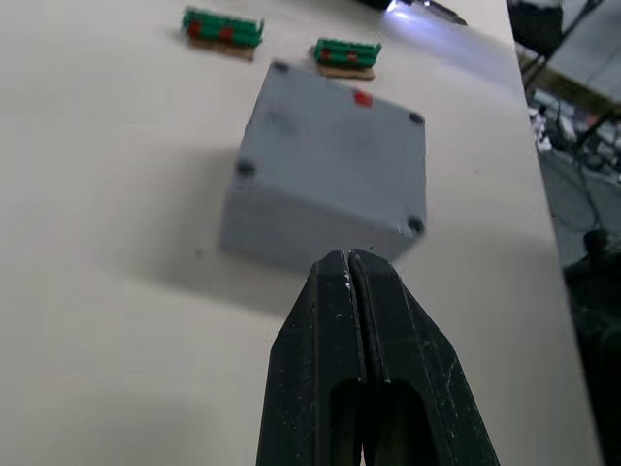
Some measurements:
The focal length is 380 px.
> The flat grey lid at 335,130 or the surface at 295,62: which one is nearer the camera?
The flat grey lid at 335,130 is closest.
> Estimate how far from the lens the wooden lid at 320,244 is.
I can't answer that: there isn't a wooden lid in the photo.
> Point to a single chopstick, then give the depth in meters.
I'd need a view that shows the single chopstick, and this one doesn't.
